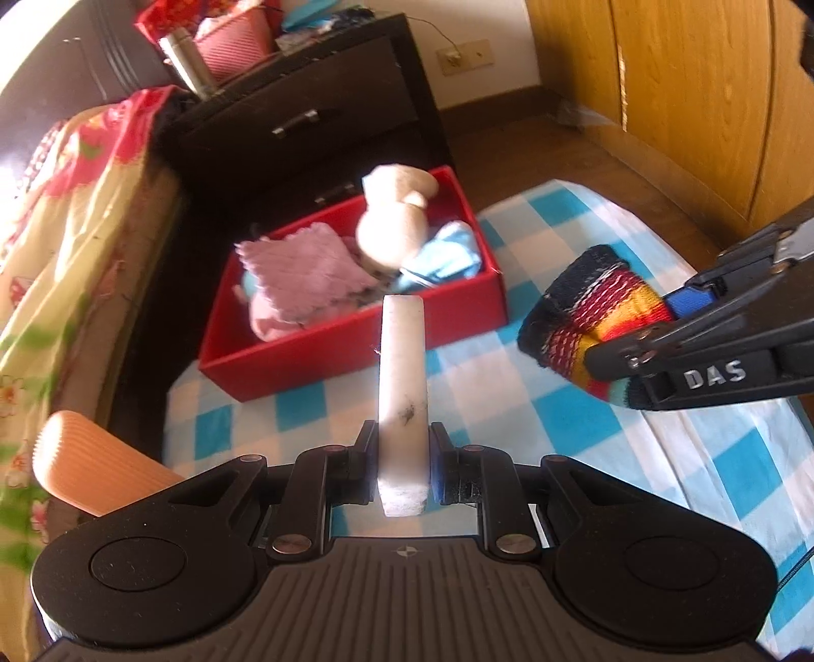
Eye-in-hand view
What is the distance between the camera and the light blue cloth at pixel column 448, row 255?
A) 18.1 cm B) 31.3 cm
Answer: B
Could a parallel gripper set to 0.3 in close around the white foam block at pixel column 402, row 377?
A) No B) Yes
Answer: A
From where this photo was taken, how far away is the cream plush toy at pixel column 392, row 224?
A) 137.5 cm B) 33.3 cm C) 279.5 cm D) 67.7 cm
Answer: B
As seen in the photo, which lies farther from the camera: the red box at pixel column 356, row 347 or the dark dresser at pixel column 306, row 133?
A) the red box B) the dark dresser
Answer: B
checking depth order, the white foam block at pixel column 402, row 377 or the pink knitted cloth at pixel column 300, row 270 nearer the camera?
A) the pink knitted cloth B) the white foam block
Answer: B
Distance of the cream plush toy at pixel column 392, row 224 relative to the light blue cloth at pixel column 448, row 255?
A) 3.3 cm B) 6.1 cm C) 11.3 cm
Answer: B
